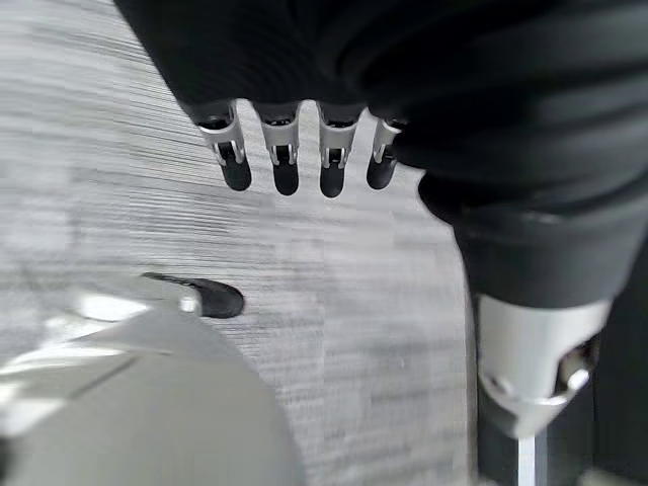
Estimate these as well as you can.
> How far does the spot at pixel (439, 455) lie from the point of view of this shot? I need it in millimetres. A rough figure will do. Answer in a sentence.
In this image, the depth of the spot at pixel (439, 455) is roughly 796 mm.
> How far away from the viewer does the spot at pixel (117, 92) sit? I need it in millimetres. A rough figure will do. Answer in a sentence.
The z-distance from the camera to the spot at pixel (117, 92) is 552 mm.
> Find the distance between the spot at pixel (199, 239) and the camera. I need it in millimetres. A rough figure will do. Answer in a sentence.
The spot at pixel (199, 239) appears at a camera distance of 595 mm.
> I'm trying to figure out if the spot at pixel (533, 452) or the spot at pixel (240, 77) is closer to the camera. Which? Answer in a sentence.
When the spot at pixel (533, 452) and the spot at pixel (240, 77) are compared by distance to the camera, the closer is the spot at pixel (240, 77).
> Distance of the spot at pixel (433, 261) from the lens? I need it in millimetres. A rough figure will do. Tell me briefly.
The spot at pixel (433, 261) sits 816 mm from the camera.
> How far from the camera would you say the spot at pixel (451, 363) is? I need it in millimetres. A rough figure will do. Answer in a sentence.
The picture puts the spot at pixel (451, 363) at a depth of 824 mm.
